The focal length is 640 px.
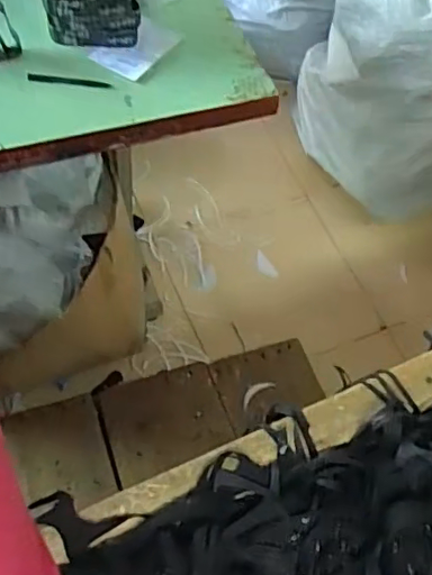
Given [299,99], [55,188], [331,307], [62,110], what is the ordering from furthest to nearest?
[299,99], [331,307], [55,188], [62,110]

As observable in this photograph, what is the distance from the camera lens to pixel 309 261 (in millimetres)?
1783

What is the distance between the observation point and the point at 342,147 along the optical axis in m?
1.83

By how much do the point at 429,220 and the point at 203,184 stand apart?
683 mm

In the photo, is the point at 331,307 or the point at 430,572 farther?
the point at 331,307

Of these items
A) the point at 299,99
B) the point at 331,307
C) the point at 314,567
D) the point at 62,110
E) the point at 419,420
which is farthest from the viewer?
the point at 299,99

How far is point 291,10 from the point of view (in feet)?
6.27

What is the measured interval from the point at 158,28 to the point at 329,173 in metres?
0.92

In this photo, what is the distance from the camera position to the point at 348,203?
1.89 m

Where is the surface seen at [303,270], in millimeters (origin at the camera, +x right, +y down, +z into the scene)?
(243, -48, 1769)

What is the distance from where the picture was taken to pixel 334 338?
5.488 feet

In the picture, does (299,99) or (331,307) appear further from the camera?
(299,99)

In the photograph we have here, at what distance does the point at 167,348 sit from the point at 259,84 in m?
0.76

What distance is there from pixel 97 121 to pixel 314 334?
0.90 metres

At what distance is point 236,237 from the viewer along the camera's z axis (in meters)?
1.83

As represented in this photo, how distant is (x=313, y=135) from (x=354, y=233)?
0.32 metres

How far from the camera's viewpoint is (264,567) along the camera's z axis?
432 millimetres

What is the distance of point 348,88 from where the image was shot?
5.564 feet

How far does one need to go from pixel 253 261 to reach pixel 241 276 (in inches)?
2.22

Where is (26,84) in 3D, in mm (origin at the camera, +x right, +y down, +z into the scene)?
(-299, -320, 1027)

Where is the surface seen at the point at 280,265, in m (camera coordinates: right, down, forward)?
(0.182, -0.061, 1.787)

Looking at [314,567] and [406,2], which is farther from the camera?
[406,2]

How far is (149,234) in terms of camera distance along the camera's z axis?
5.874ft
